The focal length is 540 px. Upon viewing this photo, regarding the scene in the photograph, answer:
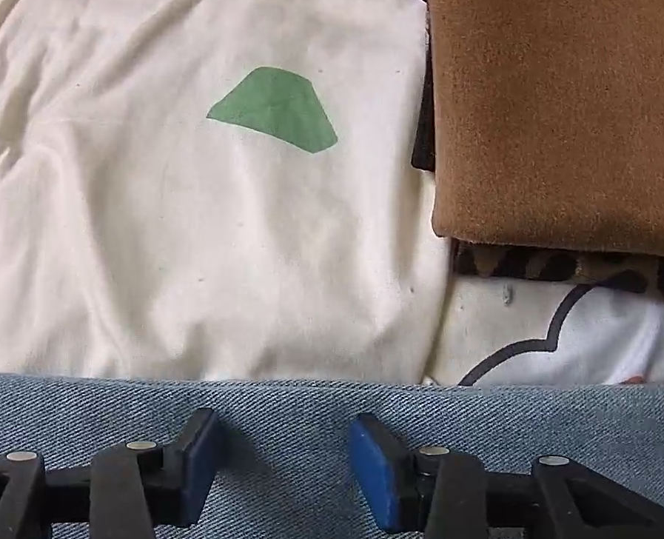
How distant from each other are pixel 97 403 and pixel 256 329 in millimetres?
57

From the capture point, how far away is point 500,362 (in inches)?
6.75

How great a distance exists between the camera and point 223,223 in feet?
0.644

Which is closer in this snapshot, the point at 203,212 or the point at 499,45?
the point at 499,45

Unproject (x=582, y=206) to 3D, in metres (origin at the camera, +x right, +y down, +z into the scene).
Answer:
(0.071, -0.018, 0.146)

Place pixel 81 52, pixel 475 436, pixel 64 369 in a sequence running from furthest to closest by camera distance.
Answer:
pixel 81 52 > pixel 64 369 > pixel 475 436

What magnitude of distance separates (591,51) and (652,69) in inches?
0.84

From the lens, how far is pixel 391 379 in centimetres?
16.5

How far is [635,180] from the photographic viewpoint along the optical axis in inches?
5.67

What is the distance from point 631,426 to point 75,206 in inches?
8.54

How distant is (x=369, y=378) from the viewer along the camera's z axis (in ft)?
0.542

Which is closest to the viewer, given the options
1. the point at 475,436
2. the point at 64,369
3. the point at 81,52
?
the point at 475,436

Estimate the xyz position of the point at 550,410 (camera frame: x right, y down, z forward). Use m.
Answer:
(0.064, 0.040, 0.149)

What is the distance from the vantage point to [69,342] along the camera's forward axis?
177 mm

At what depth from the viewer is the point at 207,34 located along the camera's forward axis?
256 millimetres

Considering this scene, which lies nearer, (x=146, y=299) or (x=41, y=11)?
(x=146, y=299)

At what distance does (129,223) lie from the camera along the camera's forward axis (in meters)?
0.198

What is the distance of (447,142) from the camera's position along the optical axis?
155 mm

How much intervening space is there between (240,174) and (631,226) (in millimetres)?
139

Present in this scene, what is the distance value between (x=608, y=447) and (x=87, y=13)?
329mm

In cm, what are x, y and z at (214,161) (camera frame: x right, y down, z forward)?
(-4.6, -4.3, 21.1)

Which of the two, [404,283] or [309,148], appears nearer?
[404,283]

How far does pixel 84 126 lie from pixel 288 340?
0.461 ft
